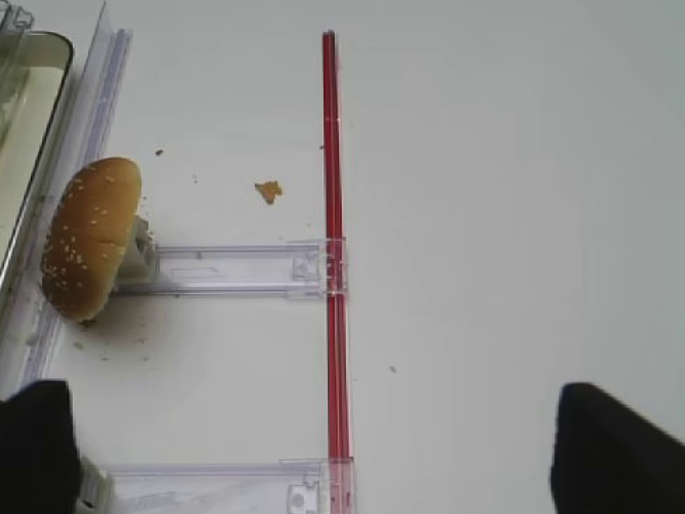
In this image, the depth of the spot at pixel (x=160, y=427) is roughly 34.7 centimetres.
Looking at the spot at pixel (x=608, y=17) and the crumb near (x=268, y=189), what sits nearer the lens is the crumb near (x=268, y=189).
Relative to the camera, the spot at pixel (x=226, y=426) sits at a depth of 34.9 centimetres.
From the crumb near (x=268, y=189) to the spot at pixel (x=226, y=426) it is 16.1 centimetres.
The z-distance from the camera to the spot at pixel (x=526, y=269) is 41.0 centimetres.
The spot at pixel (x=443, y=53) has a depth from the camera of 52.7 centimetres.
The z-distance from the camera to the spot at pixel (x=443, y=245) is 41.9 centimetres.
